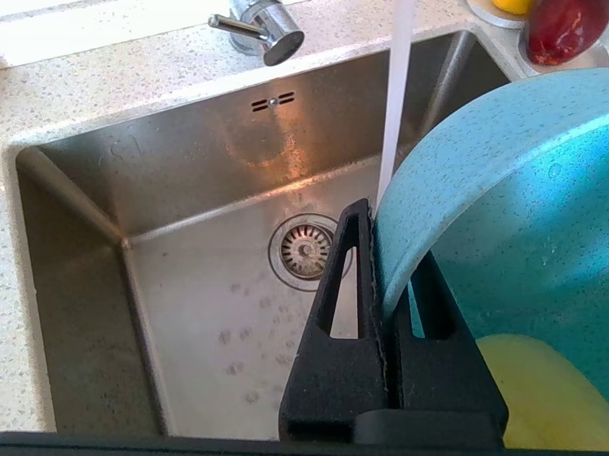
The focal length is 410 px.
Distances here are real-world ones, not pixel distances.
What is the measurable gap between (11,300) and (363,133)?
451 millimetres

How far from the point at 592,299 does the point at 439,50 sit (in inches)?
16.82

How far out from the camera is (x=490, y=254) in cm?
16.8

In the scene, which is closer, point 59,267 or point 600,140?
point 600,140

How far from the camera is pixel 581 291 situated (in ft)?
0.551

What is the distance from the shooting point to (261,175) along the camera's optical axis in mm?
595

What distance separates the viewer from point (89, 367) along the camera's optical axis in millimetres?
394

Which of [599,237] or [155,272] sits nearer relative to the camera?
[599,237]

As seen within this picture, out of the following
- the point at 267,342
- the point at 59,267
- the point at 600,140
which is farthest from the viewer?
the point at 267,342

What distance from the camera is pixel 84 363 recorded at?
15.31 inches

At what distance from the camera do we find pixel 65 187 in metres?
0.477

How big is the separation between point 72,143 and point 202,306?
10.00 inches

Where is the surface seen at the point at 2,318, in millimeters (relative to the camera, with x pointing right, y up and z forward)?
(-234, -71, 333)

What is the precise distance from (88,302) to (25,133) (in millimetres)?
176

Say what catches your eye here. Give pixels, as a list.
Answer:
- saucer (587, 60)

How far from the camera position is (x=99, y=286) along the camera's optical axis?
0.491 meters

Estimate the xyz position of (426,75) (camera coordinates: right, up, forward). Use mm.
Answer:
(159, 201, 533)

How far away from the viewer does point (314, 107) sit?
515 millimetres
